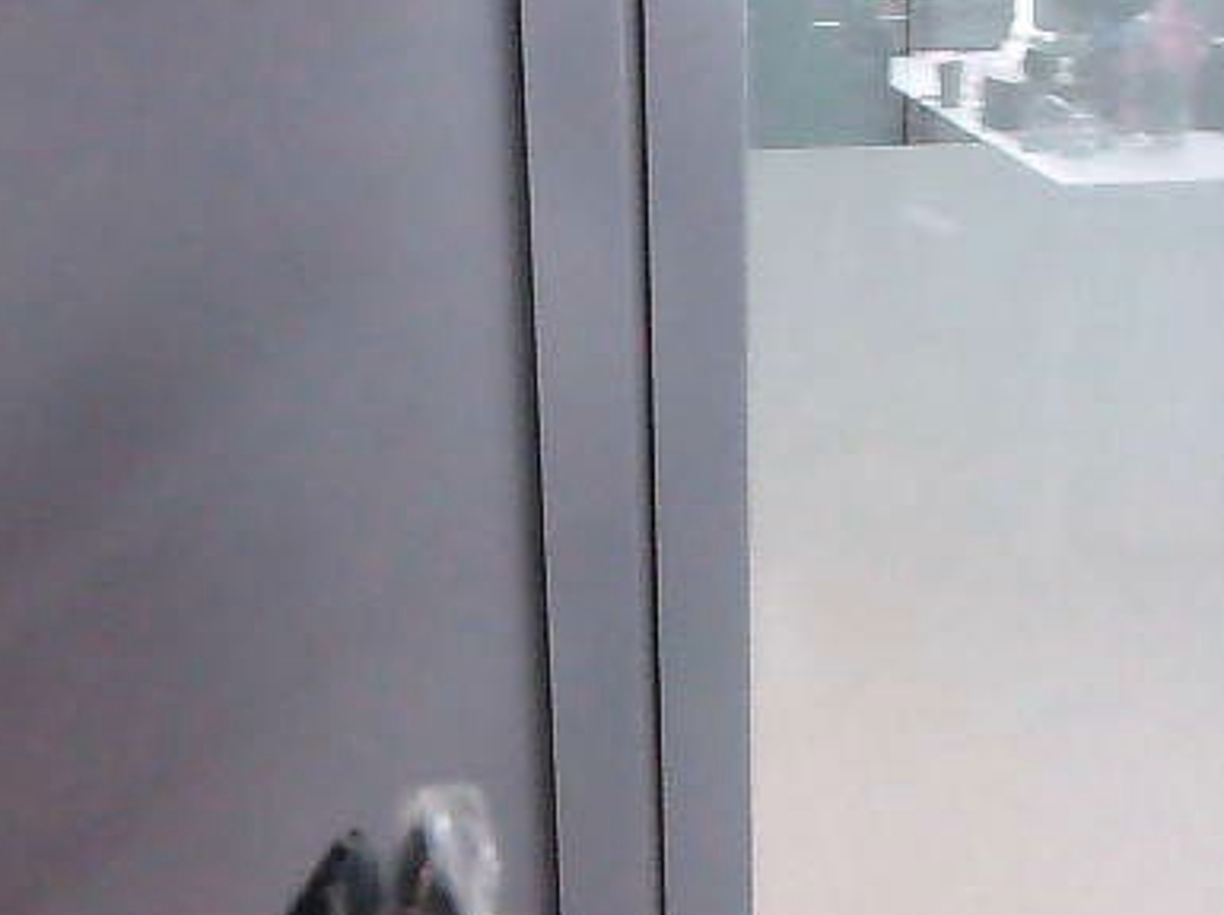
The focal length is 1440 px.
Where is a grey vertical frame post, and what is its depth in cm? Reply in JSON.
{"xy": [704, 748], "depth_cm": 40.2}
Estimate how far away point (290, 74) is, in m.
0.36
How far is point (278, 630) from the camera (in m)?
0.40
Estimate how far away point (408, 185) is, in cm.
36.4
